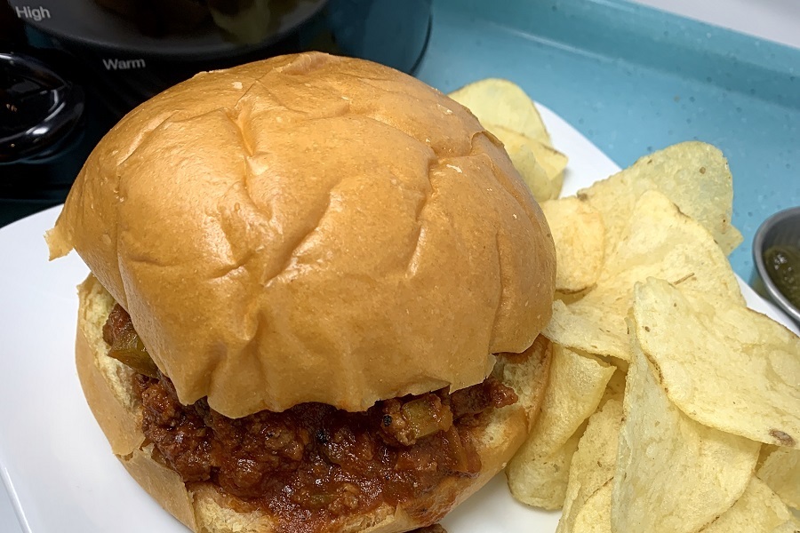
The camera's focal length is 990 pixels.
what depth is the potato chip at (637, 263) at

11 in

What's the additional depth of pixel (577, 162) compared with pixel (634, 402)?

4 in

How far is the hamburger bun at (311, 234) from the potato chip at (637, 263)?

4 in

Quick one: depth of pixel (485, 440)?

9 in

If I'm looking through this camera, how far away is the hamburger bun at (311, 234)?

8 in

